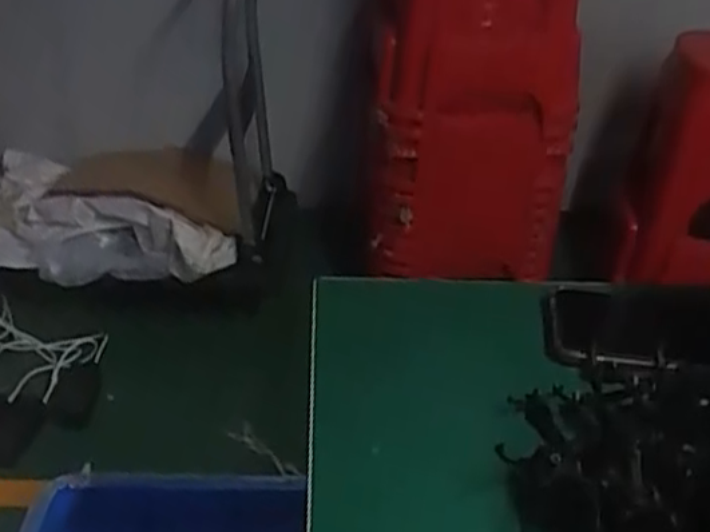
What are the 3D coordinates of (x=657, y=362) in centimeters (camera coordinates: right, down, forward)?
(18.4, 5.9, 51.9)

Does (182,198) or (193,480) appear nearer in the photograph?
(193,480)

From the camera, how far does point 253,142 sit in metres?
1.94

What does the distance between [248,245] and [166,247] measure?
16.5 cm

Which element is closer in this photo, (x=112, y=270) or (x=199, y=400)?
(x=199, y=400)

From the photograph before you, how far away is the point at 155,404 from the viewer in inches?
62.15

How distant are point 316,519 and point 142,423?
3.936ft

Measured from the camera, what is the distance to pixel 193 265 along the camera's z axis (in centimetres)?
168.2

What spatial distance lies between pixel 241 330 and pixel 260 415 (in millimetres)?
187

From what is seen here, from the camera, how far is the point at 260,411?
5.062ft

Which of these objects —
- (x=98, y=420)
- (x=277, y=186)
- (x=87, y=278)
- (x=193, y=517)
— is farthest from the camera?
(x=277, y=186)

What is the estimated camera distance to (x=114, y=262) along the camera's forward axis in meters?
1.76

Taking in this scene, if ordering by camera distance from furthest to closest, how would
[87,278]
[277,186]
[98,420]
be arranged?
[277,186] > [87,278] > [98,420]

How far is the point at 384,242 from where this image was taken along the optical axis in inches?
70.99

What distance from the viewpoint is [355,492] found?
0.44 m

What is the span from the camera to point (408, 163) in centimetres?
166.3

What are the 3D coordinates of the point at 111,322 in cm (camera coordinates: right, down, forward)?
(-48.5, 11.3, 165.9)

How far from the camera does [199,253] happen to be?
5.433ft

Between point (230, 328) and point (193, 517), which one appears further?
point (230, 328)

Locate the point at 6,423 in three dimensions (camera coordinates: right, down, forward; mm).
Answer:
(-665, 299, 1579)

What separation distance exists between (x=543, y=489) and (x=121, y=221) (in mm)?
1426

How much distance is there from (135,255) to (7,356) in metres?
0.33

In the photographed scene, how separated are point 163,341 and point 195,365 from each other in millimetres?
89
